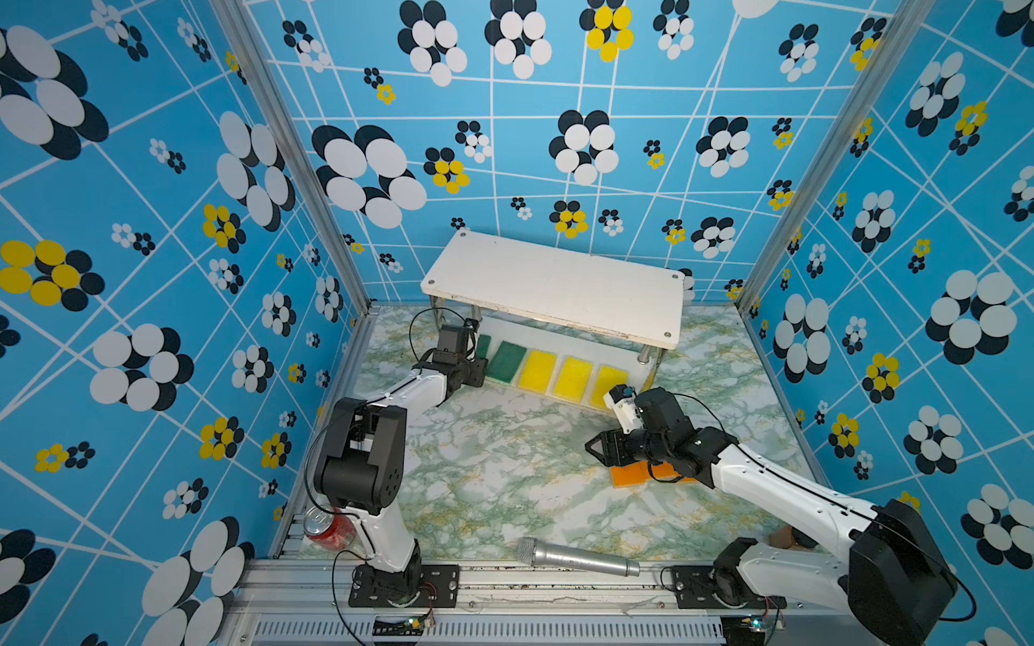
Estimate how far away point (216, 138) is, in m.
0.703
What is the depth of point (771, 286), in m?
1.129
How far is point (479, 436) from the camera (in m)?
0.954
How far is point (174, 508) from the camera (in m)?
0.621
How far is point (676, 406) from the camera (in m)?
0.653
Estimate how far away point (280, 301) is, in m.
0.882
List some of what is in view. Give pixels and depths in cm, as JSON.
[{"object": "silver microphone", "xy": [534, 551], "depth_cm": 75.5}]
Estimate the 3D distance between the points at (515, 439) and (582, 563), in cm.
30.4
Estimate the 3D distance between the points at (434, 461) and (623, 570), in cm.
45.7
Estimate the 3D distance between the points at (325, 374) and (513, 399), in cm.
51.2
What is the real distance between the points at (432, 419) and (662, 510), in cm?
56.7
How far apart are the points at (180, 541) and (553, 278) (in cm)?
77.4
